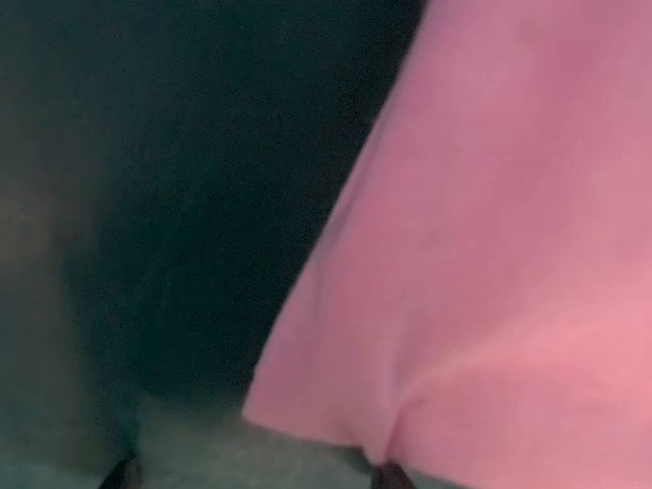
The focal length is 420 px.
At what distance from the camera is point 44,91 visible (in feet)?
0.186

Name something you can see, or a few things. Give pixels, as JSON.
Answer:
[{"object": "pink hem", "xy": [603, 209]}]

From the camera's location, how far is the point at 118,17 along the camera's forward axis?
5.4 centimetres

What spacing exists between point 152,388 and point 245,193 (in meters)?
0.046

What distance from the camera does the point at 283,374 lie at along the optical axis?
87mm

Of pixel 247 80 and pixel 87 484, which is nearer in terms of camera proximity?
pixel 247 80

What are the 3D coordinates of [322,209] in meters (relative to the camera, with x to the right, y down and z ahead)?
(-0.001, -0.006, 0.074)

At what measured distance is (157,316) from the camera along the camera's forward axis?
7.8cm

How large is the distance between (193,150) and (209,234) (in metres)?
0.015

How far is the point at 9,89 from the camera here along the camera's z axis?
0.055 m

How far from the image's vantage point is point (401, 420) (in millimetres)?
90

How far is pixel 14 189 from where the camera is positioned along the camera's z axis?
2.45 inches

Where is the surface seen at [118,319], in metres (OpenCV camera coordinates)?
(-0.040, 0.014, 0.077)

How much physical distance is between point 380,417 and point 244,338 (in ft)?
0.099

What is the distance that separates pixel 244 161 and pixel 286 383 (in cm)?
4.4

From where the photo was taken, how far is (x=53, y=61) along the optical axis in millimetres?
55

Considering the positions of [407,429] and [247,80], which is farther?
[407,429]
